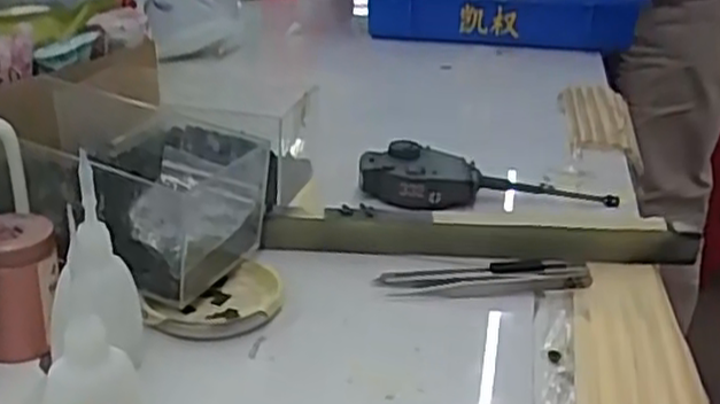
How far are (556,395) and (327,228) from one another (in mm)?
186

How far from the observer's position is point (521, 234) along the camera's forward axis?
538mm

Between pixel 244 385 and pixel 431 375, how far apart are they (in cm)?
9.5

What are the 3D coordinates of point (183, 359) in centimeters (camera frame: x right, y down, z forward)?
(-9.0, 8.0, 42.5)

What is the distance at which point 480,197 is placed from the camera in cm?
62.9

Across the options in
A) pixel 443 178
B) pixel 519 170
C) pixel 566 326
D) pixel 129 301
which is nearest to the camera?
pixel 129 301

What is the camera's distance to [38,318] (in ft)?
1.384

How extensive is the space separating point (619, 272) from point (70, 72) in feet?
1.380

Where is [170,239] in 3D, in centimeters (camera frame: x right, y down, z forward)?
(-10.4, 2.1, 46.0)

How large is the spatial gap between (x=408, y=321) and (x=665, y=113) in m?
1.142

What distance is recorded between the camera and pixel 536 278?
510 mm

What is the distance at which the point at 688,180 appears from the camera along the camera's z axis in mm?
1538

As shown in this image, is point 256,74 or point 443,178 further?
point 256,74

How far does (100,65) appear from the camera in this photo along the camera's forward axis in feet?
2.182

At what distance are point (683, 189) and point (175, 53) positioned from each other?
3.206 feet

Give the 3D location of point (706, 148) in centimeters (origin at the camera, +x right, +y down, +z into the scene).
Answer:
(61.7, -9.5, 152.2)

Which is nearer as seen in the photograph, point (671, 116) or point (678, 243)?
point (678, 243)

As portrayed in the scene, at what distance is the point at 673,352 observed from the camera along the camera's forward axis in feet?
1.476

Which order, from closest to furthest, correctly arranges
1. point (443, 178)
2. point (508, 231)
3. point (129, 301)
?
point (129, 301) → point (508, 231) → point (443, 178)

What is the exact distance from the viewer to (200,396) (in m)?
0.403

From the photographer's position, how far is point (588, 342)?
452 millimetres

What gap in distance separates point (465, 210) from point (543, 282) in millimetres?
121

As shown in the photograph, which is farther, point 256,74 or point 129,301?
point 256,74
